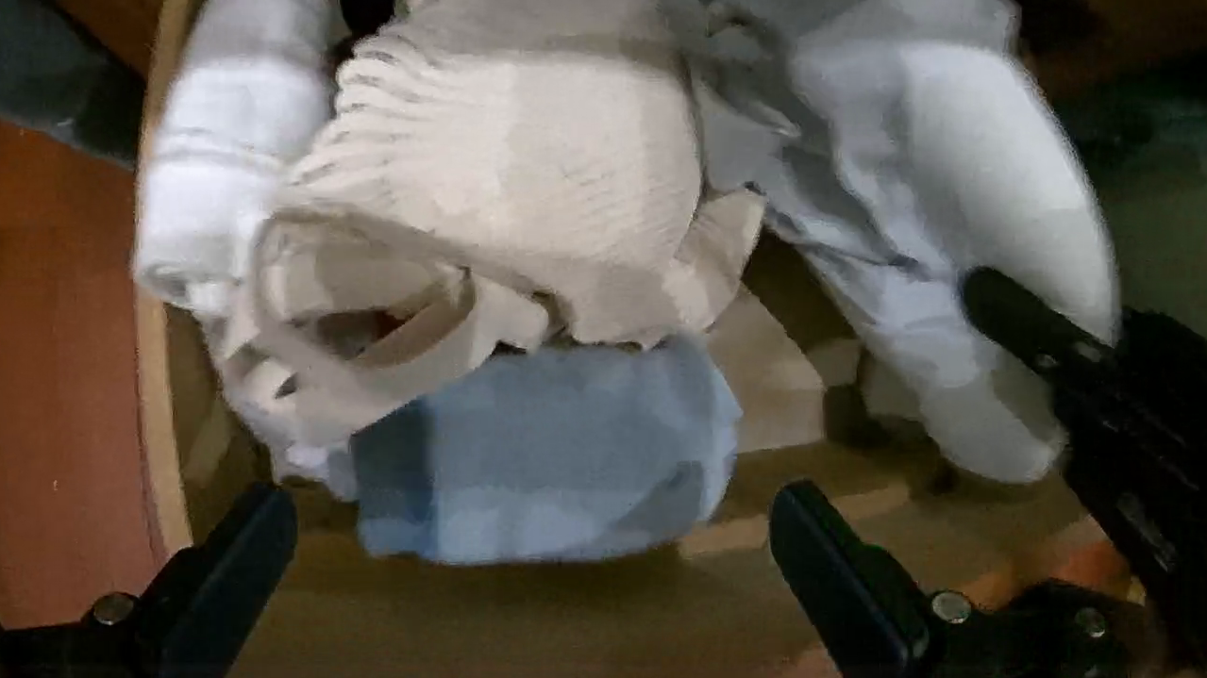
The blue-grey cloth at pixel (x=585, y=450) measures 0.05 meters across.
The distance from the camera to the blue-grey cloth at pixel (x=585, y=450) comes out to 0.13 meters.
